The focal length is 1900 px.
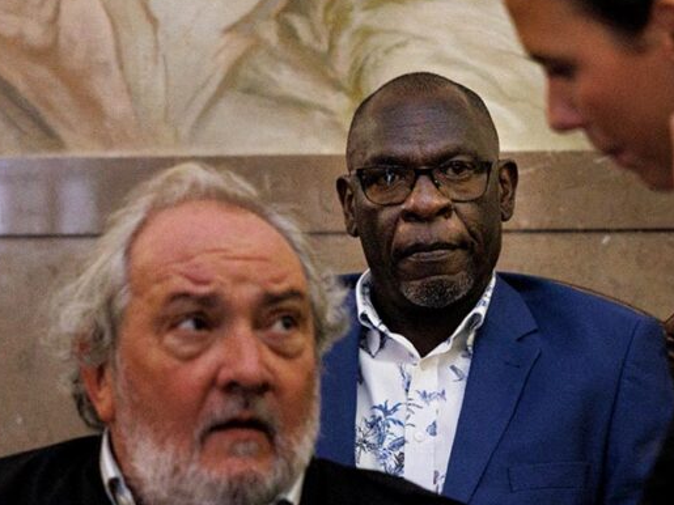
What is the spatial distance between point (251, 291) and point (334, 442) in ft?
3.86

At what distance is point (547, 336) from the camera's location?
442cm

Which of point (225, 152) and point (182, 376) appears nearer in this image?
point (182, 376)

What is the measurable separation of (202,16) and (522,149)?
1175 mm

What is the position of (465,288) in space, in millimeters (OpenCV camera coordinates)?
(299, 84, 4424)

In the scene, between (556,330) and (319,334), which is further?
(556,330)

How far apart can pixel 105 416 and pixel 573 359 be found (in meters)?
1.40

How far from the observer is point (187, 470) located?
3085mm

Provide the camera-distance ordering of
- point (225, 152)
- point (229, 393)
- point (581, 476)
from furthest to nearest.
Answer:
point (225, 152), point (581, 476), point (229, 393)

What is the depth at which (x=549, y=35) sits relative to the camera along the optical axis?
215cm

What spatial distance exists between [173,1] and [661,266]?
186cm

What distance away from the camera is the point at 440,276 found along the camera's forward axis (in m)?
4.41

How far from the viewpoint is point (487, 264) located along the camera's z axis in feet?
14.8

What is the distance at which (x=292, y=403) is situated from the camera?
10.3ft

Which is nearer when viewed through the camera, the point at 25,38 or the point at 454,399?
the point at 454,399

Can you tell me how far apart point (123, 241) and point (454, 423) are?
50.0 inches

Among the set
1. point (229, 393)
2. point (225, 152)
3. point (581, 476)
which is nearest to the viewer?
point (229, 393)

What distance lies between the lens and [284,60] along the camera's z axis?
6.36m

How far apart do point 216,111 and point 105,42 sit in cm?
45

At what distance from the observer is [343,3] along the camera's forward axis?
20.7 ft

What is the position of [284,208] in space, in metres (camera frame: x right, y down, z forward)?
(-0.10, -0.08, 3.58)

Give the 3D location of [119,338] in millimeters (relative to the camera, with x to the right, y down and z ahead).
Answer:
(-370, 146, 3278)

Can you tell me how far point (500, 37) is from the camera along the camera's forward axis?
621 centimetres
